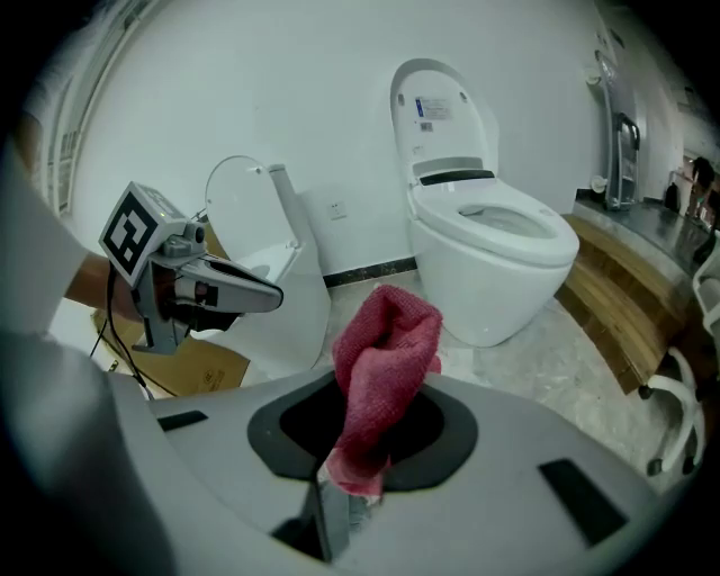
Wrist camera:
Would you say the surface at [218, 236] sits under 40 cm away from the camera? Answer in JSON.
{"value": false}
Say which is nearer to the lens: the surface at [461, 361] or the surface at [497, 284]. Answer in JSON.
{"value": "surface at [497, 284]"}
Where in the image do you see the cloth, and how far from the camera (in centimeters)? Answer in JSON.
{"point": [388, 339], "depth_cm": 8.0}
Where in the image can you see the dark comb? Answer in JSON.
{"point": null}
